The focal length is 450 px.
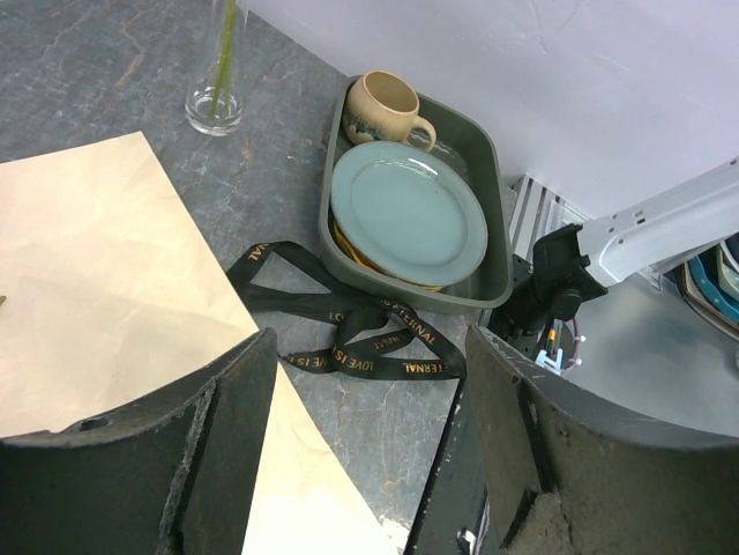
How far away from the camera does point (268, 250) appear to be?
505 millimetres

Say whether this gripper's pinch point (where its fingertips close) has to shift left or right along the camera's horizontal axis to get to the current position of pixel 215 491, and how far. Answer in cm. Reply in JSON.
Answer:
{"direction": "left", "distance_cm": 3.1}

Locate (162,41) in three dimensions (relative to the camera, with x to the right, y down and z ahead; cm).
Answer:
(-29.4, -32.8, 61.5)

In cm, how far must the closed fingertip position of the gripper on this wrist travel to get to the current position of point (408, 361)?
37.4

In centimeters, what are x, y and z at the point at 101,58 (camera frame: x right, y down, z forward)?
(-34.3, -27.6, 55.8)

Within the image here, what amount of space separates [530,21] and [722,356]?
2.104 ft

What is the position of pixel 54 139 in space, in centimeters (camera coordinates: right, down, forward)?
(-34.3, -15.0, 47.8)

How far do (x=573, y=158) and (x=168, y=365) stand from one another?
695mm

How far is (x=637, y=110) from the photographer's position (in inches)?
26.65

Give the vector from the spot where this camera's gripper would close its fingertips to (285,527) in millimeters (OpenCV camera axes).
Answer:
(-75, 193, 234)

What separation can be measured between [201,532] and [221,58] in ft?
1.755

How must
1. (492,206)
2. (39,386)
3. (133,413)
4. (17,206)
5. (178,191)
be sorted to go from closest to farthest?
1. (133,413)
2. (39,386)
3. (17,206)
4. (178,191)
5. (492,206)

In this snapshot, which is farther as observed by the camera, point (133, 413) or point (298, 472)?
point (298, 472)

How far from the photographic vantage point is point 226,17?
46.7 centimetres

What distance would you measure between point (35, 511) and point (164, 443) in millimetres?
22

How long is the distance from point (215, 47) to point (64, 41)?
0.206 metres

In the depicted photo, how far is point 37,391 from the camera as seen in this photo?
0.360 m

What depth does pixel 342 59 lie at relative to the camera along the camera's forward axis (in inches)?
30.60

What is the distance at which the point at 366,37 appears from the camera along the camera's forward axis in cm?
74.1

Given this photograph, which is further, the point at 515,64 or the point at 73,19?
the point at 515,64

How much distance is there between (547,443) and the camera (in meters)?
0.081

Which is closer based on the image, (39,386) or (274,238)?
(39,386)

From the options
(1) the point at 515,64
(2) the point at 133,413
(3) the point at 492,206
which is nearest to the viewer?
(2) the point at 133,413

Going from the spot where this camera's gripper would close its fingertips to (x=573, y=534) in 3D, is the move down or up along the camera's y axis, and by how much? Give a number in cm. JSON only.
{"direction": "down", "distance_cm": 2.2}

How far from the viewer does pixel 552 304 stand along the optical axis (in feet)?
1.704

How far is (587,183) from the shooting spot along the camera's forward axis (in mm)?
789

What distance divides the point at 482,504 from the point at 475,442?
0.063 metres
